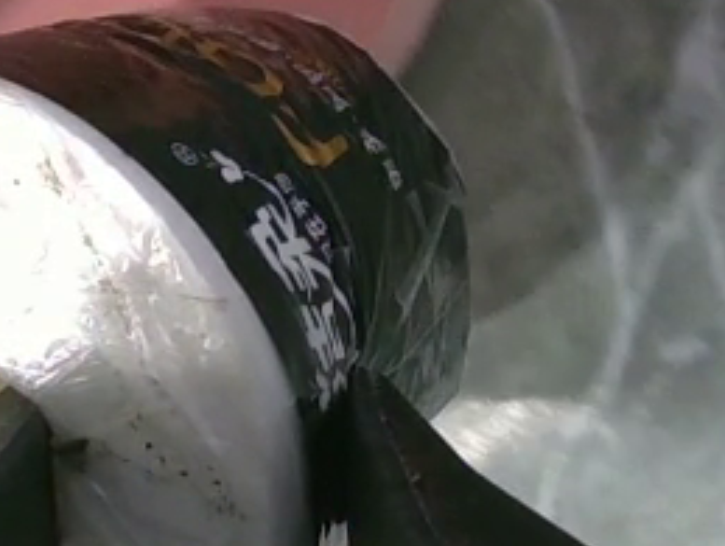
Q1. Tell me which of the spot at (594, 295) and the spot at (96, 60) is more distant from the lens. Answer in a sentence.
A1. The spot at (594, 295) is further away.

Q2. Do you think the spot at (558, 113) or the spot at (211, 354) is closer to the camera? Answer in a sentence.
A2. The spot at (211, 354) is nearer the lens.

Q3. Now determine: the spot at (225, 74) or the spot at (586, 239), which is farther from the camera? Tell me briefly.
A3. The spot at (586, 239), I'd say.

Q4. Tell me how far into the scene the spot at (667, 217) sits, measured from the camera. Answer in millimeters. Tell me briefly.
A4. 227mm.

